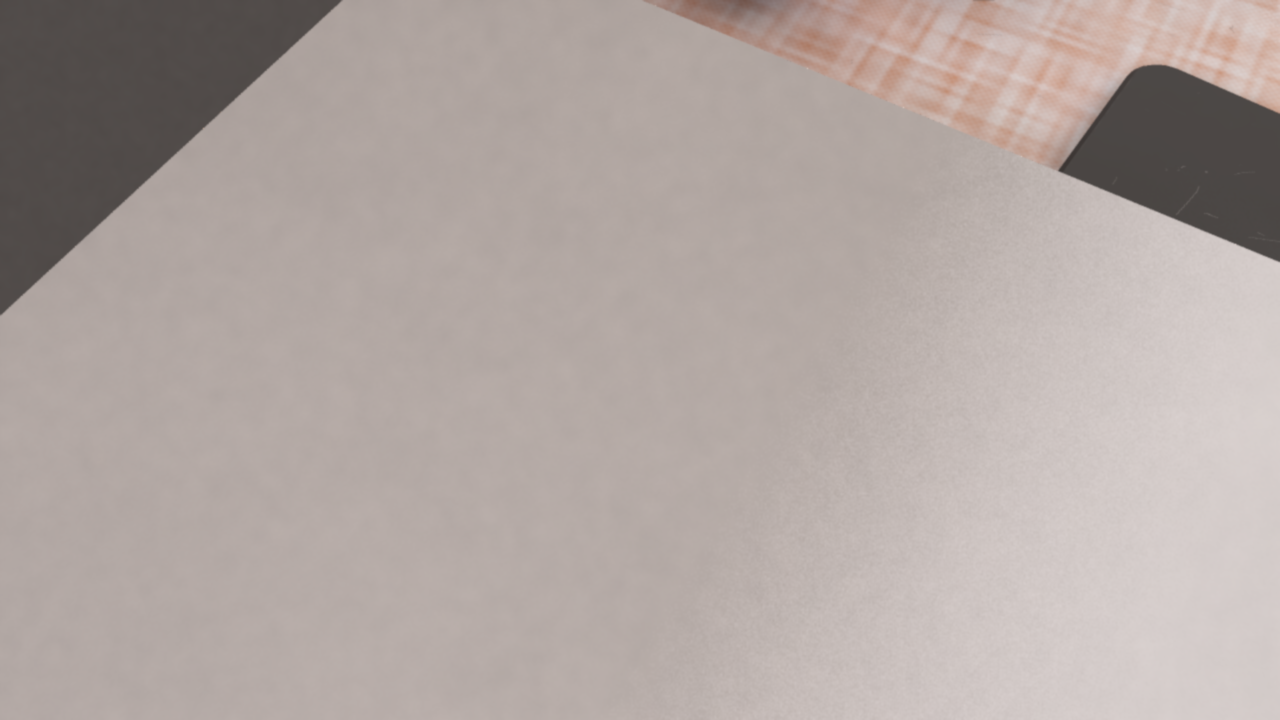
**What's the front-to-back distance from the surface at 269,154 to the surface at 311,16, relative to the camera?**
36.4 cm

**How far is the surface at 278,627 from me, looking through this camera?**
20.5 cm

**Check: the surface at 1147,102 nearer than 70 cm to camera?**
Yes

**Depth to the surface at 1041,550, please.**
21.1 cm

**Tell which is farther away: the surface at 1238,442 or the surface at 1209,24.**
The surface at 1209,24

